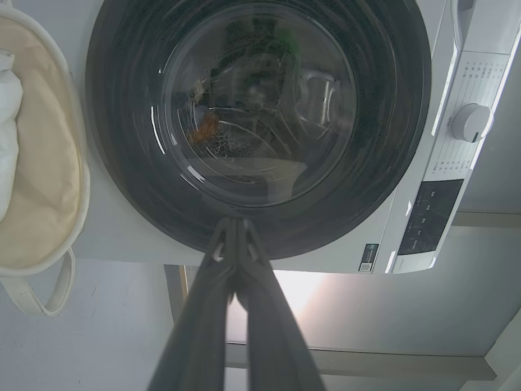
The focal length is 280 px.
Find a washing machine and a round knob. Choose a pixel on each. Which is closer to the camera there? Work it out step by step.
Washing machine: pixel (362, 125), depth ≈ 40.8 cm
Round knob: pixel (474, 116), depth ≈ 35.2 cm
Depths: 35.2 < 40.8
Closer: round knob
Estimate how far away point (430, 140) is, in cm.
39.2
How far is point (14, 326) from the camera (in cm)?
55.3
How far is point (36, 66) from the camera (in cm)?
39.2
